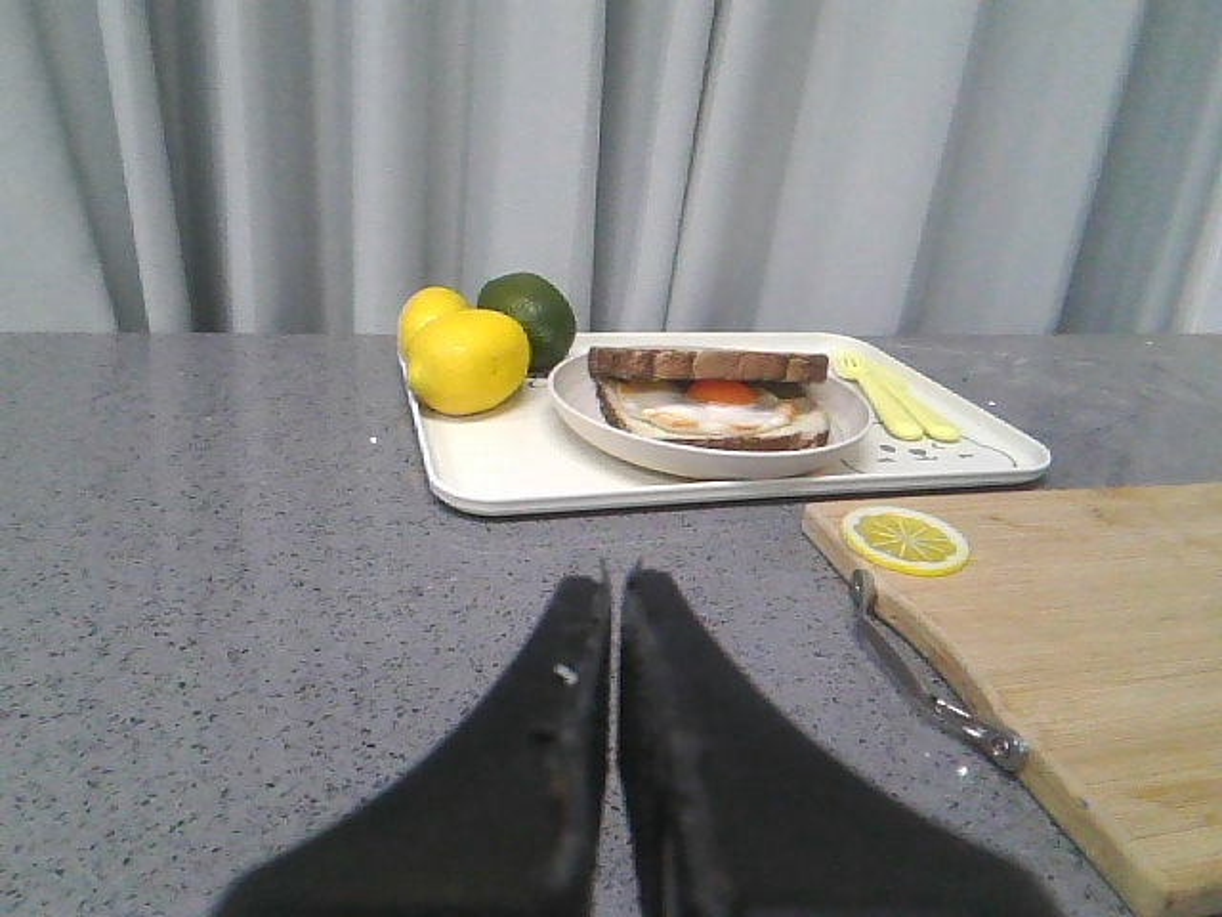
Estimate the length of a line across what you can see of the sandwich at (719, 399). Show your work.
Physical size ~ 13.8 cm
Edges: (598, 399), (814, 399)
Size in the image = 814 - 598 = 216 px
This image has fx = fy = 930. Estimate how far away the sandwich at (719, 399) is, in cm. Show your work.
Distance = focal length * physical size / size in the image = 930 * 13.8 / 216 = 59.4 cm
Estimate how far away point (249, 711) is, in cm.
32.7
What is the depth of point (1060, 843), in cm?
30.2
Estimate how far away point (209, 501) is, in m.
0.461
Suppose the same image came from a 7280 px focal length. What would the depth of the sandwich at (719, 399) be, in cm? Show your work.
Distance = focal length * physical size / size in the image = 7280 * 13.8 / 216 = 465.1 cm
